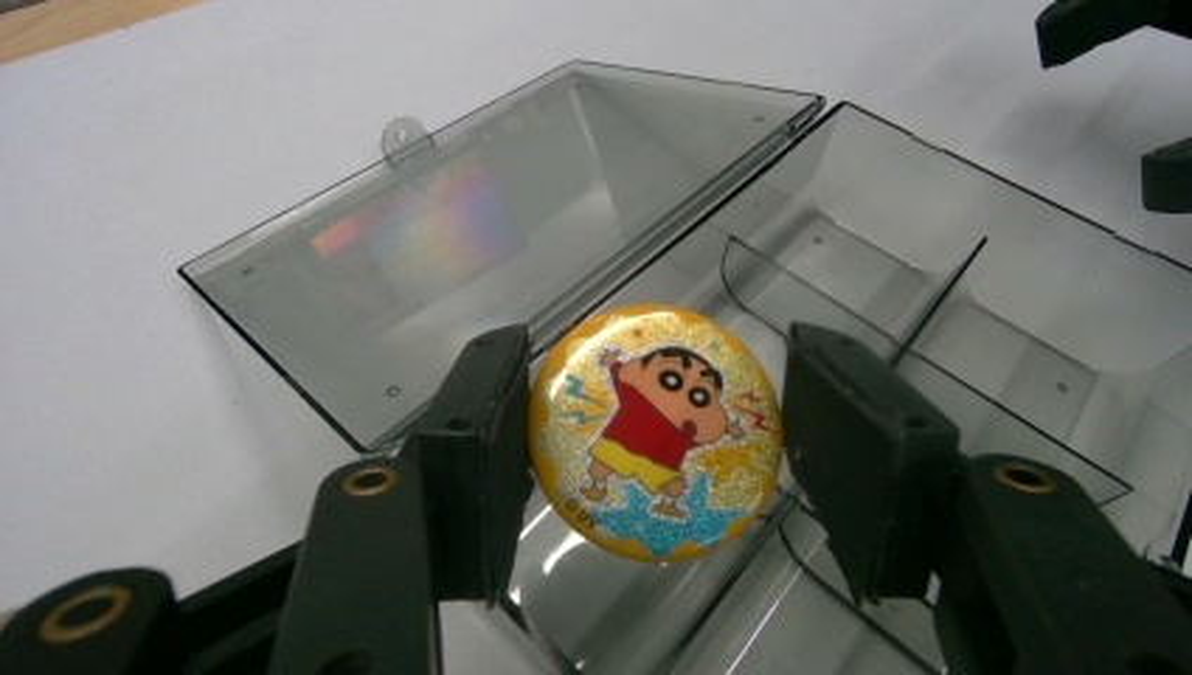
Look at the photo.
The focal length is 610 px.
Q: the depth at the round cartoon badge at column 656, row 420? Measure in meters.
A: 0.088
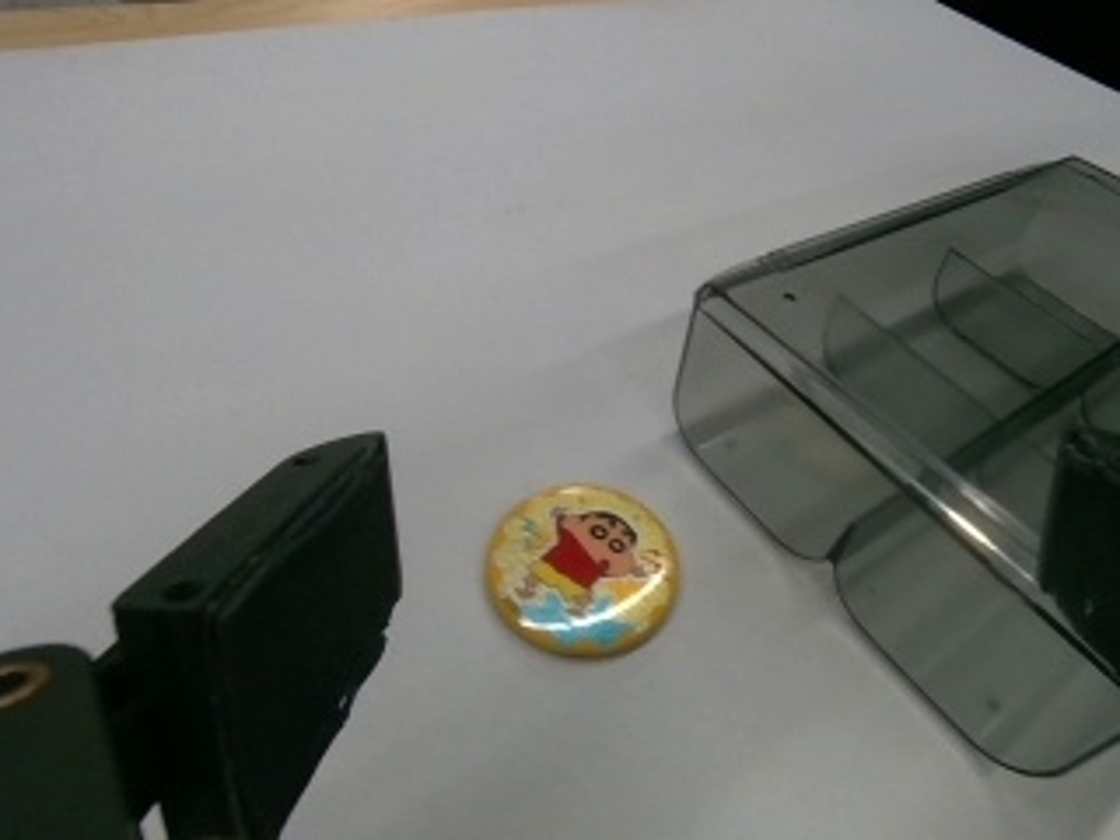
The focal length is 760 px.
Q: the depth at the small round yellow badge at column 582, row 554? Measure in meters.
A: 0.174
